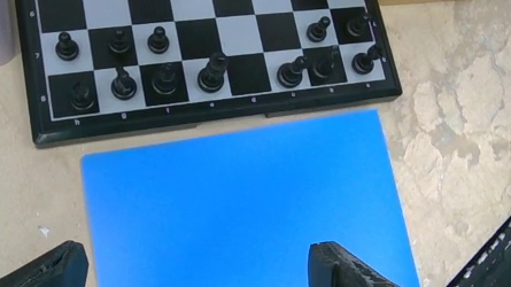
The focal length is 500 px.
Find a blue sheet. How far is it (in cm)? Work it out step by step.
Pixel: (213, 208)
Opposite edges: (97, 275), (404, 222)
Size in pixels = sqrt((404 - 97)^2 + (275 - 222)^2) = 312 px
Physical size ≈ 22.5 cm
Distance = focal length * physical size / size in pixels = 500 * 22.5 / 312 = 36.1 cm
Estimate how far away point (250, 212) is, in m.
0.356
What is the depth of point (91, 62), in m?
0.345
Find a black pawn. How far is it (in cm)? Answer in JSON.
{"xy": [68, 49], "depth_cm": 34.0}
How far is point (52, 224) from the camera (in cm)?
33.4
